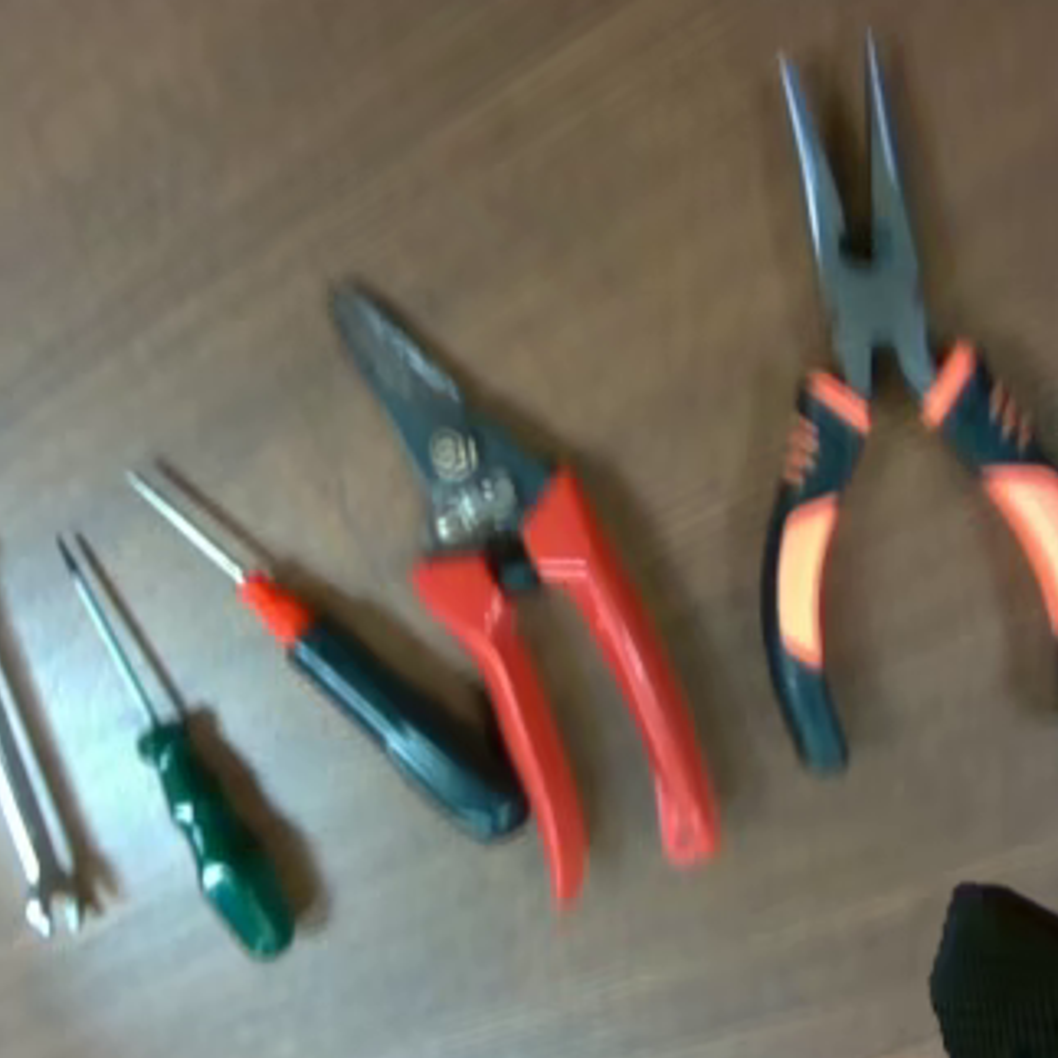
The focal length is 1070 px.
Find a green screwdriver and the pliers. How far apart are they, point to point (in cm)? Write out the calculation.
Green screwdriver: at (240, 882), depth ≈ 29.5 cm
Pliers: at (515, 532), depth ≈ 26.8 cm
Offset in the image plane ≈ 12.2 cm
Depth offset = 29.5 - 26.8 = 2.7 cm
Distance = √(offset in the image plane² + depth offset²) = √(12.2² + 2.7²) = 12.5 cm
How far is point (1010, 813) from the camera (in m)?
0.247
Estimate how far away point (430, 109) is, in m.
0.281
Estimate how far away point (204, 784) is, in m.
0.305
